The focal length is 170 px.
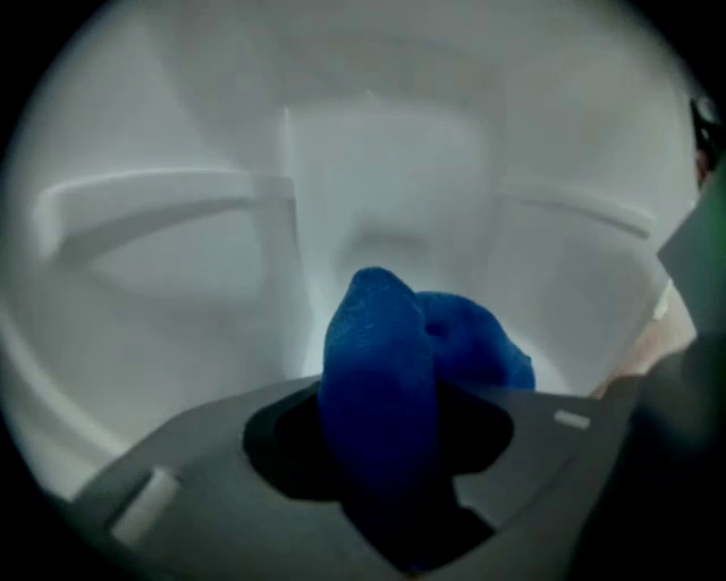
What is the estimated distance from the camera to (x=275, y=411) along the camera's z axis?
0.200 ft
